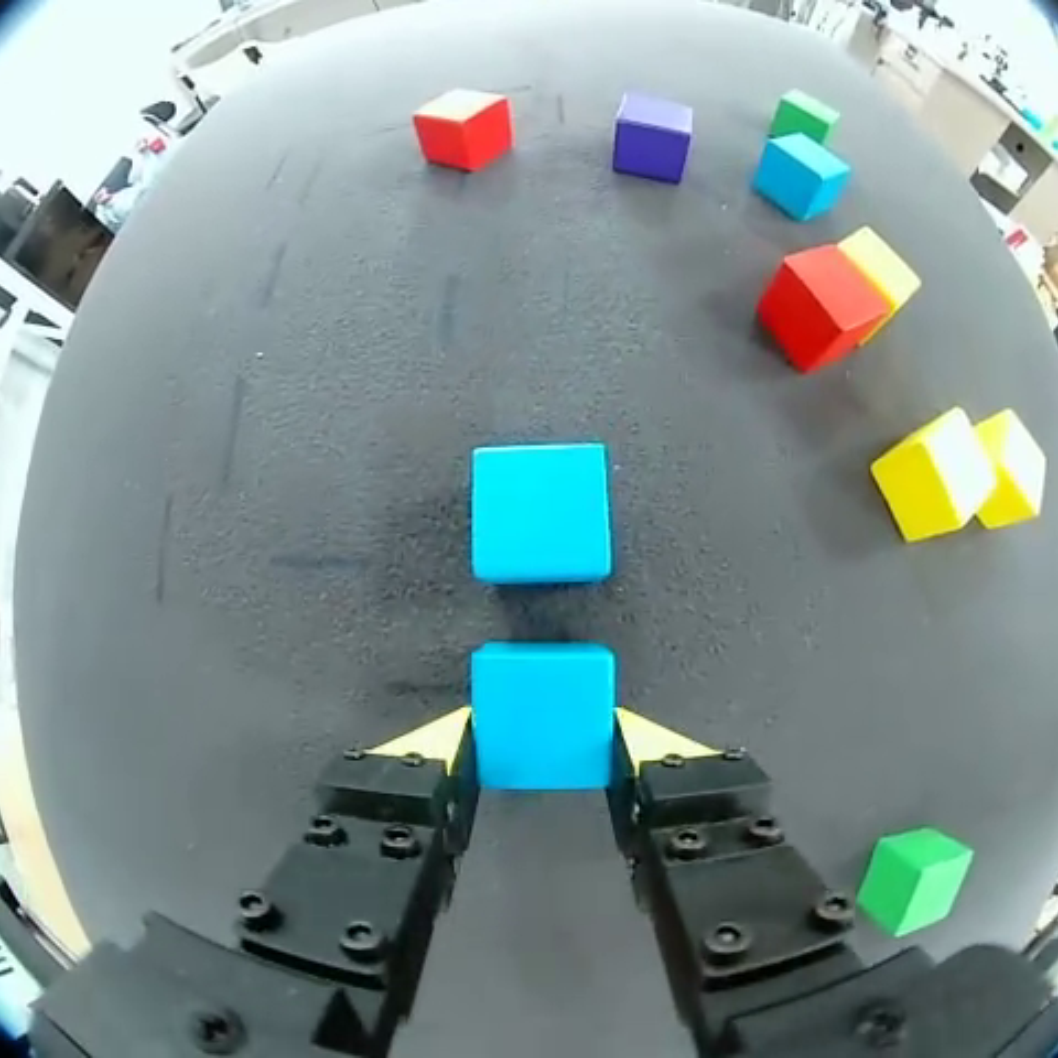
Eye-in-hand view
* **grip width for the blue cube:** 33 mm.
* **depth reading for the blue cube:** 100 mm.
